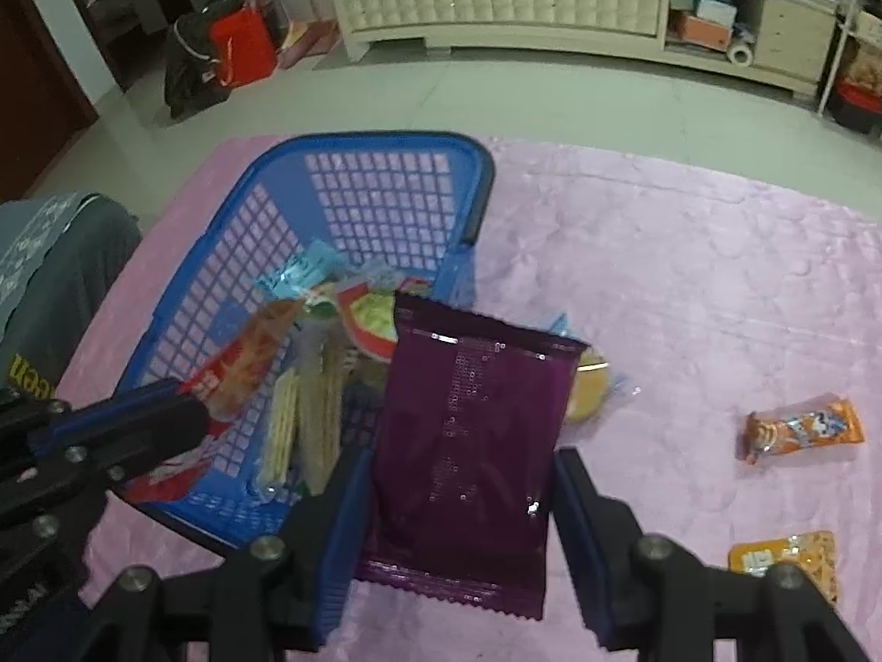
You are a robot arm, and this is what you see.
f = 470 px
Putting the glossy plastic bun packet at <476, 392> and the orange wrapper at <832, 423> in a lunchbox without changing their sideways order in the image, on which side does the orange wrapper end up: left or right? right
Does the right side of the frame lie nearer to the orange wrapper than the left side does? yes
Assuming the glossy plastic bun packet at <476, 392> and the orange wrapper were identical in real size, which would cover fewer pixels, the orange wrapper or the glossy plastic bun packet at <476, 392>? the orange wrapper
